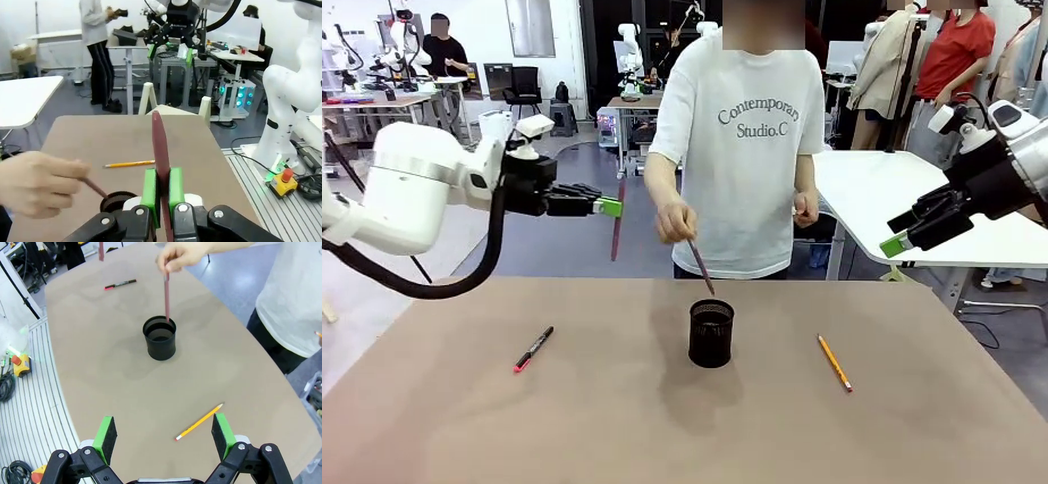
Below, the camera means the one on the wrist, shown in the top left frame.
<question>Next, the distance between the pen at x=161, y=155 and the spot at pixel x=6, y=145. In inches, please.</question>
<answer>Approximately 102.2 in.</answer>
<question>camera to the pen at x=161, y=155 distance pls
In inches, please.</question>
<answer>Approximately 5.5 in.</answer>
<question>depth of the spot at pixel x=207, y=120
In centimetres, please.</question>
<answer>Approximately 129.5 cm.</answer>
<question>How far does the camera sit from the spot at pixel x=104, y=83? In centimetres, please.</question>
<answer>Approximately 268.4 cm.</answer>
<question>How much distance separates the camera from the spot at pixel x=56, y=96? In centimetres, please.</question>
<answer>Approximately 321.5 cm.</answer>
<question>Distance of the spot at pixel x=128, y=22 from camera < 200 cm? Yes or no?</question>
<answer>No.</answer>
